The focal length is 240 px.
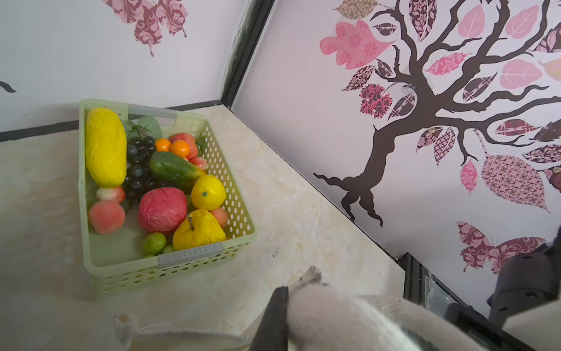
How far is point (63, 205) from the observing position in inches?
14.87

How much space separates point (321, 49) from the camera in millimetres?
634

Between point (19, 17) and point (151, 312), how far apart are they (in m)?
0.427

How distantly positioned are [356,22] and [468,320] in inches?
24.52

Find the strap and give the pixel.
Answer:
(344, 323)

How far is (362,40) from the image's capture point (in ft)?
1.891

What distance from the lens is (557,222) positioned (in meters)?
0.496

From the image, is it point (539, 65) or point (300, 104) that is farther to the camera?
point (300, 104)

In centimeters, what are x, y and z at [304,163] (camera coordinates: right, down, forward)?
(8.2, -3.8, 77.6)

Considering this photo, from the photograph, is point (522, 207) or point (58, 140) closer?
point (58, 140)

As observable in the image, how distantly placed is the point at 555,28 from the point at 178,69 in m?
0.812

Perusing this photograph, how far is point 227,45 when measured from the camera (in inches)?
27.97

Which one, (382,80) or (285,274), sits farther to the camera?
(382,80)

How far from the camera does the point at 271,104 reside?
30.28 inches

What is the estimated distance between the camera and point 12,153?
0.395 m

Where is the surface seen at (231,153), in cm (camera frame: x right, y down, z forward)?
(-12.2, -5.5, 63.4)

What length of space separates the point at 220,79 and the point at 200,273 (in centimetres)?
57.2

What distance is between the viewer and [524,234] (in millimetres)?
534
